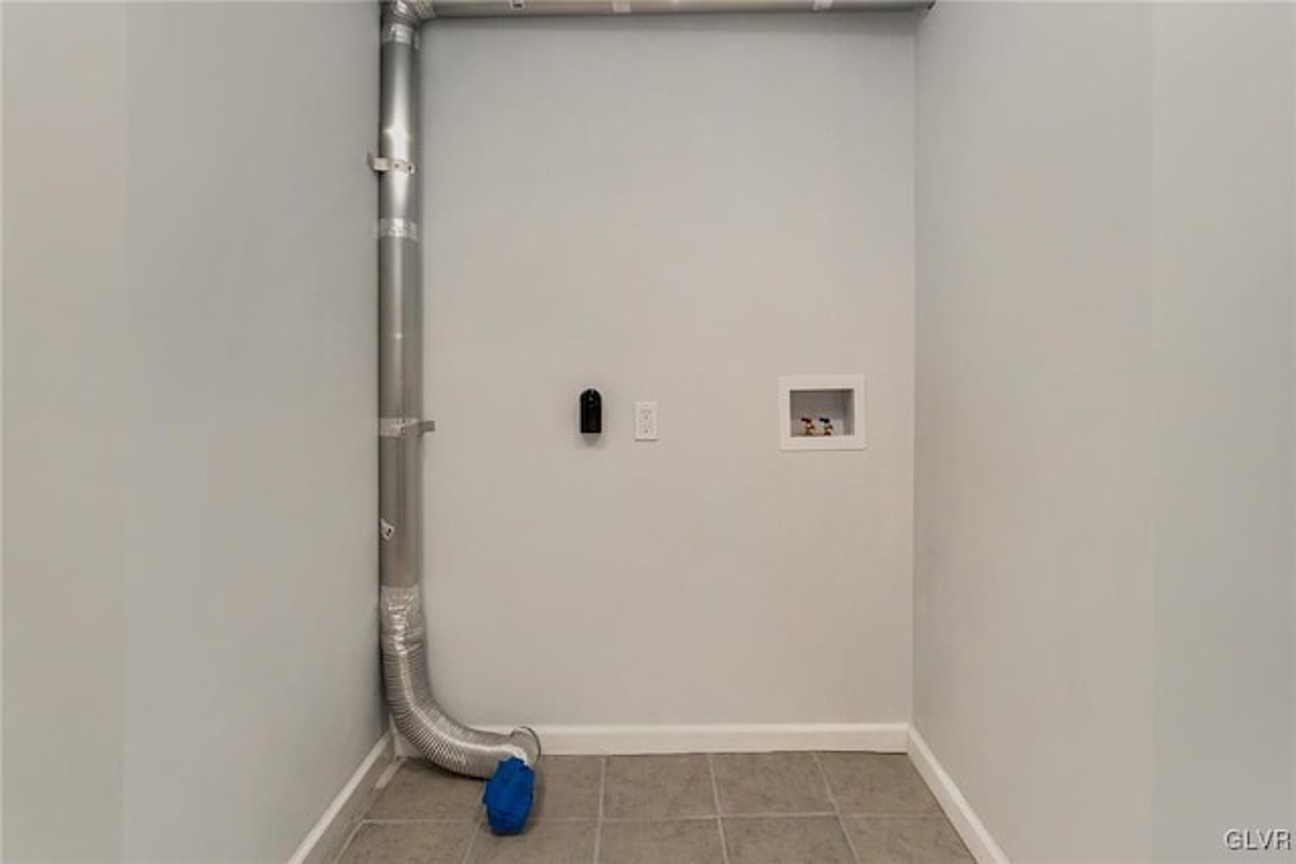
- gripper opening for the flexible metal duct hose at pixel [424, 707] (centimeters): 12.0
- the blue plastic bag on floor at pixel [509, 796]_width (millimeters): 113
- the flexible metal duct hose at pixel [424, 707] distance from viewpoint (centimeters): 193.5
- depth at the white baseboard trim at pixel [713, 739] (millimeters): 2045
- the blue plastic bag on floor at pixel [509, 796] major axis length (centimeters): 18.1
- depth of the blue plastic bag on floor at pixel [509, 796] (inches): 67.5
